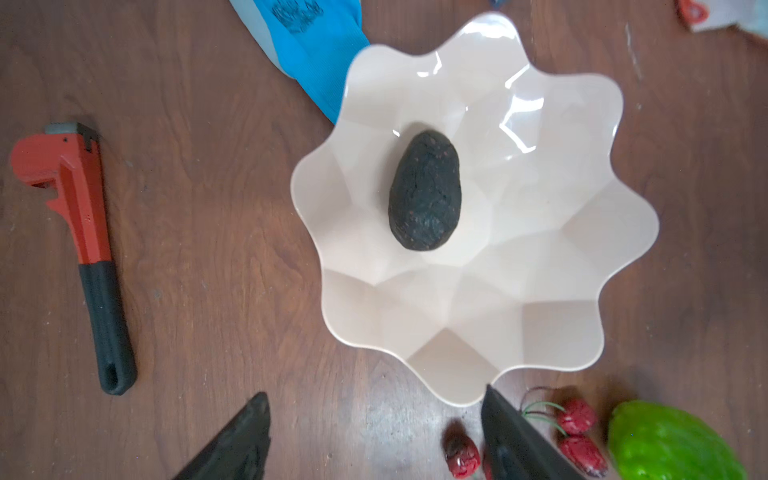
If the picture were reflected across its vertical centre line, is the dark bumpy avocado then to the left or right of the blue glove?
Left
If a tape measure were stretched from the dark bumpy avocado to the blue glove, which way would it unroll in the image, left or right?
Left
